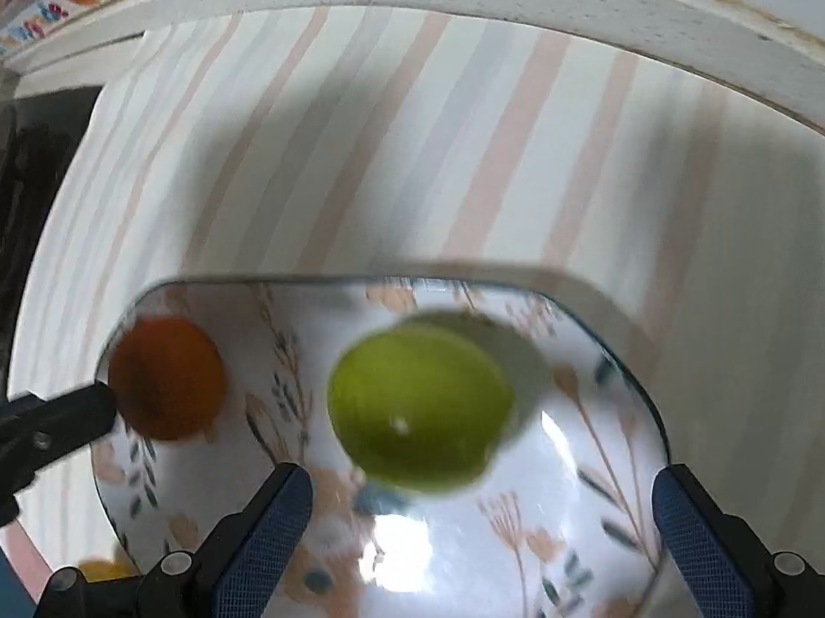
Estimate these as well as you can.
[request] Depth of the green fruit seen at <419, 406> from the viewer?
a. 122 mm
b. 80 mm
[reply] a
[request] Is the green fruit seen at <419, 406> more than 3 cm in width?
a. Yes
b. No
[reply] a
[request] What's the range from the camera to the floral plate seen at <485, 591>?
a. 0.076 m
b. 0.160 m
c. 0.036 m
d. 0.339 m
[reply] b
